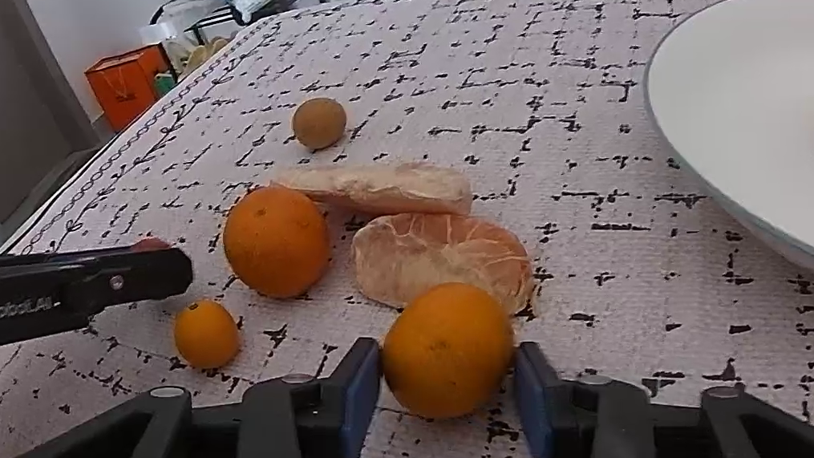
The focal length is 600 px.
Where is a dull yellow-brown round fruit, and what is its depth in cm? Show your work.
Position in the image: (320, 119)
Opposite edges: (292, 124), (346, 124)
Size in pixels = 346 − 292 = 54 px
Physical size ≈ 2.8 cm
Distance = focal length × physical size / size in pixels = 600 × 2.8 / 54 = 31.1 cm
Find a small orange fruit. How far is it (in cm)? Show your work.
Position in the image: (445, 354)
Opposite edges: (399, 401), (498, 303)
Size in pixels = √((498 − 399)² + (401 − 303)²) = 139 px
Physical size ≈ 3.3 cm
Distance = focal length × physical size / size in pixels = 600 × 3.3 / 139 = 14.2 cm
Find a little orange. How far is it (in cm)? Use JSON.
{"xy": [204, 330], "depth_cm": 19.7}
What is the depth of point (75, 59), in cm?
230.8
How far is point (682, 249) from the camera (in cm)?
19.1
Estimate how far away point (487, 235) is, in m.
0.197
